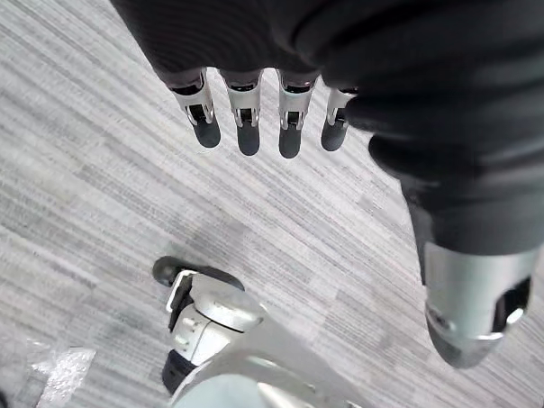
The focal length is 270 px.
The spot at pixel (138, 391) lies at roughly 53 centimetres from the camera.
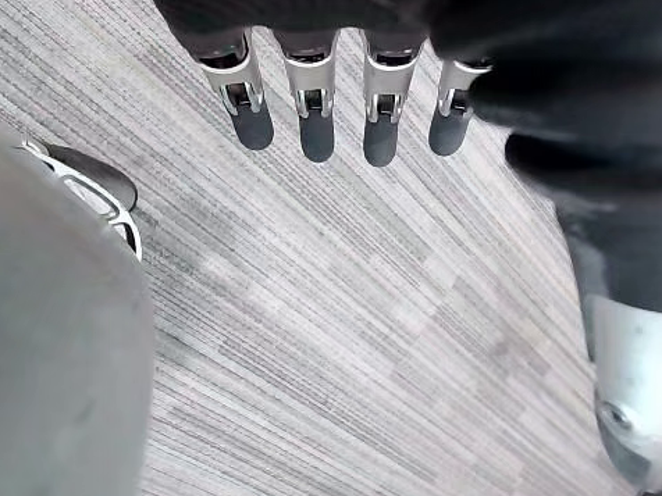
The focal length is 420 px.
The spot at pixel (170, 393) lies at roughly 62 centimetres from the camera.
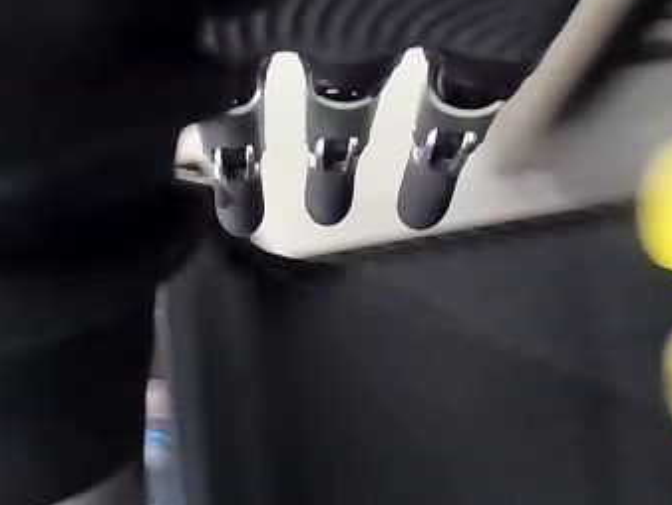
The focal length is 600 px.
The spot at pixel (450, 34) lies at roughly 8 centimetres from the camera.
